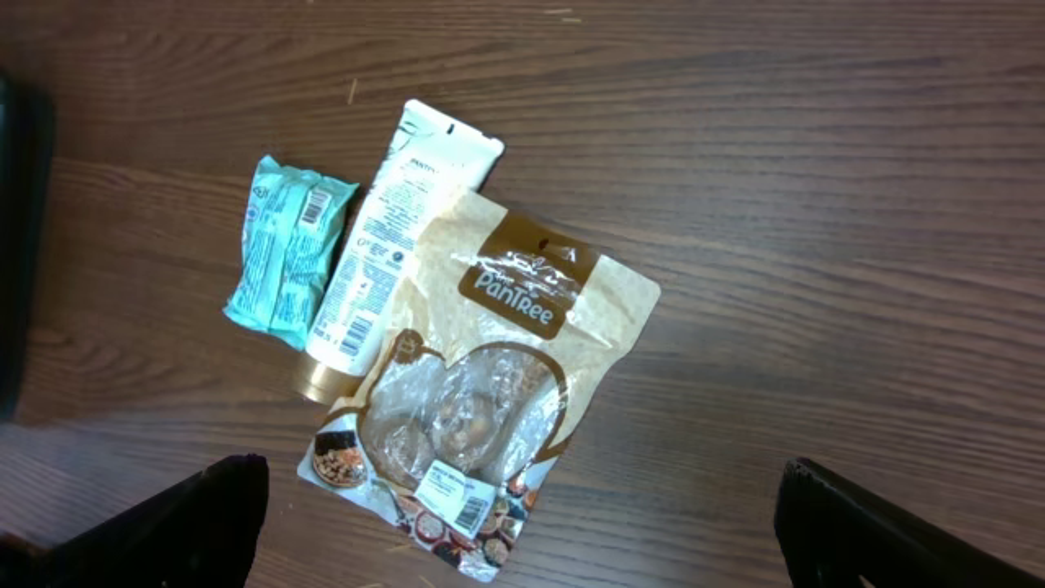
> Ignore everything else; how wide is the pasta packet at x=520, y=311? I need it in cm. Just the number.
13.9
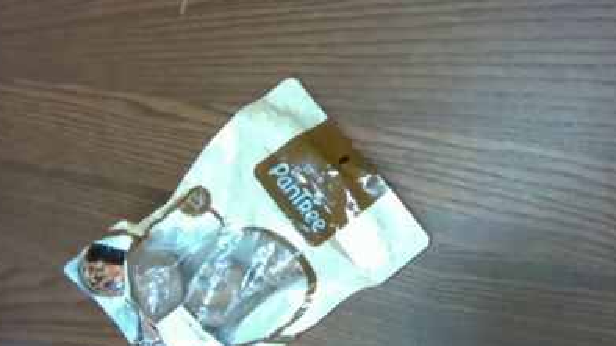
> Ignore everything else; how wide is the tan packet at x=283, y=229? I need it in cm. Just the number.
14.2
